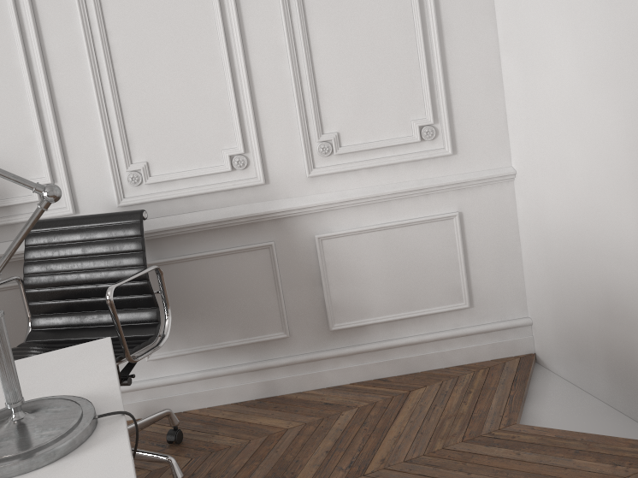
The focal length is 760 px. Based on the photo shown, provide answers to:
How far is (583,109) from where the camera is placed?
8.28ft

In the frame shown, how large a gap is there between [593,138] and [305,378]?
1.49m

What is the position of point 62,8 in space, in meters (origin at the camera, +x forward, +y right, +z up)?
(2.80, -0.97, 0.87)

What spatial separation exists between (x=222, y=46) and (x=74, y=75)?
1.89ft

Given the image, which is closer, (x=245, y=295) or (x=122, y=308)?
(x=122, y=308)

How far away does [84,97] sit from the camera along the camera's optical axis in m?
2.89

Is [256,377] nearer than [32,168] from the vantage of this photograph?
No

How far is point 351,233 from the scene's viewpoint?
3.06m

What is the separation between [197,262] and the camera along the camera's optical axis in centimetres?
306

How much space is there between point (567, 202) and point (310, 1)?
1.22 m

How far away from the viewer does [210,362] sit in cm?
317

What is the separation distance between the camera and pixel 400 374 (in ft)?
10.5

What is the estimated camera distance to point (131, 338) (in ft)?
8.59

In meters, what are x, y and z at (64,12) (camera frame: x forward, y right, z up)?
(2.81, -0.96, 0.86)

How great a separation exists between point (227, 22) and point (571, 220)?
1.48m

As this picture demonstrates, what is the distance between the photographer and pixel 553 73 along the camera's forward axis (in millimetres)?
2632

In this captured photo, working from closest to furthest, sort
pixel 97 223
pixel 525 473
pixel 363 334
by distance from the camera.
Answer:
pixel 525 473 < pixel 97 223 < pixel 363 334

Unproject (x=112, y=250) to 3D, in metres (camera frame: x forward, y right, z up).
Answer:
(2.65, -0.72, -0.04)

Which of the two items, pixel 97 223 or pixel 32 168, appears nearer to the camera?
pixel 97 223

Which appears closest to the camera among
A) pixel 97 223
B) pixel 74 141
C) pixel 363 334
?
pixel 97 223

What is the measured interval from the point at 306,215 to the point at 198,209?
1.41 feet

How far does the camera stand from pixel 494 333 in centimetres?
319

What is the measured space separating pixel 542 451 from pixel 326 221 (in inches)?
45.9
